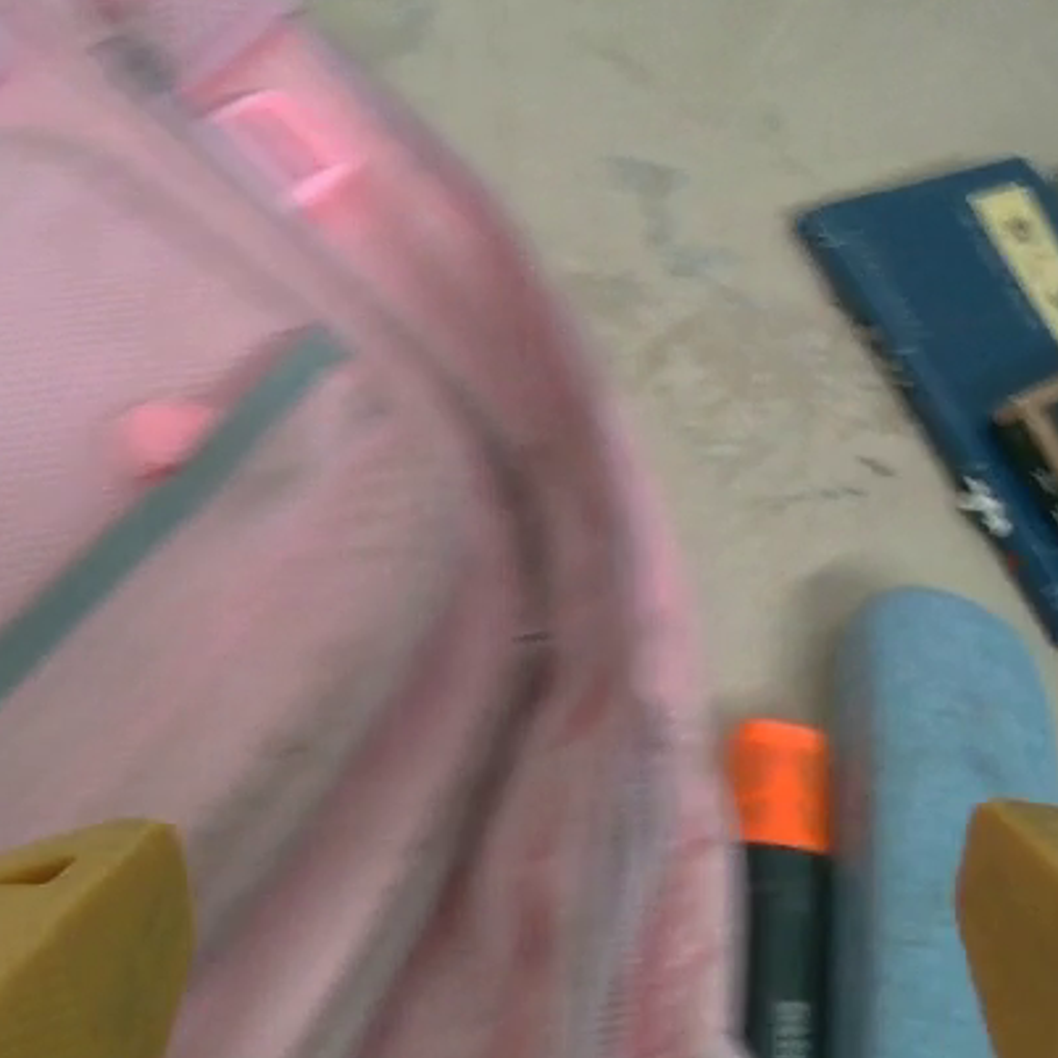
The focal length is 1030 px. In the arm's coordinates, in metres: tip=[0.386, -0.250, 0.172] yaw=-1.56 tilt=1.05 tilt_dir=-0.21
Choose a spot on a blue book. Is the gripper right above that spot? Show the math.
Blue book: at (961, 269)
Going straight down, the gripper lands at: (290, 996)
Offset right in the picture ≈ 0.220 m
Offset up in the picture ≈ 0.265 m
Picture right, in the arm's axes = (cos(yaw), sin(yaw)) = (cos(-1.56), sin(-1.56)) = (0.011, -1.000)
Picture up, in the arm's axes = (-sin(yaw), cos(yaw)) = (1.000, 0.011)
Move = offset right × picture right + offset up × picture up = 0.220 × (0.011, -1.000) + 0.265 × (1.000, 0.011) = (0.267, -0.217) m
Target = tip + move = (0.386, -0.250) + (0.267, -0.217) = (0.653, -0.467) m
Length of the move = √(0.267² + (-0.217)²) = 0.344 m
Lined up (within 0.02 m)? 0.344 ≥ 0.02, so no
